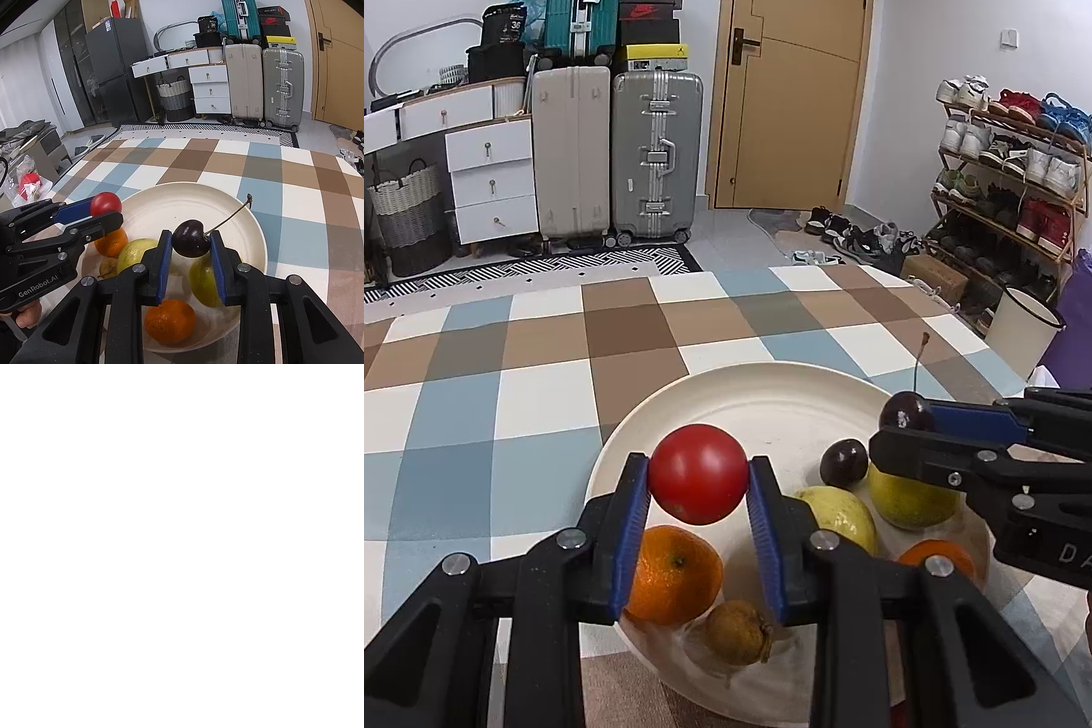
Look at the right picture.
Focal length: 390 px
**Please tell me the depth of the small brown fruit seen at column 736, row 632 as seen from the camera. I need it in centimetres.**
13.2 cm

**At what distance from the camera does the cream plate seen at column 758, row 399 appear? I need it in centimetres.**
26.9 cm

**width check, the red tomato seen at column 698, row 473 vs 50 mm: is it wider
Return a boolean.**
False

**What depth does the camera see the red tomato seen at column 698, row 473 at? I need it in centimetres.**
11.0 cm

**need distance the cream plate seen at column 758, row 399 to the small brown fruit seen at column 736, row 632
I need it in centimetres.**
16.4 cm

